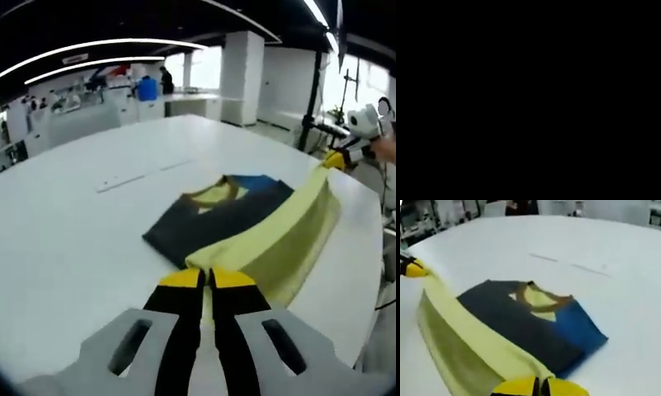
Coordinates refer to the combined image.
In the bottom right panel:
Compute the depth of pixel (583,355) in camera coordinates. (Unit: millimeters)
227mm
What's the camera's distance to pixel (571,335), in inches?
10.2in
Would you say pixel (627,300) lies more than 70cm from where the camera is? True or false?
False
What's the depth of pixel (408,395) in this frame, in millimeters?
205mm
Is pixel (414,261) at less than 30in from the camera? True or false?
True
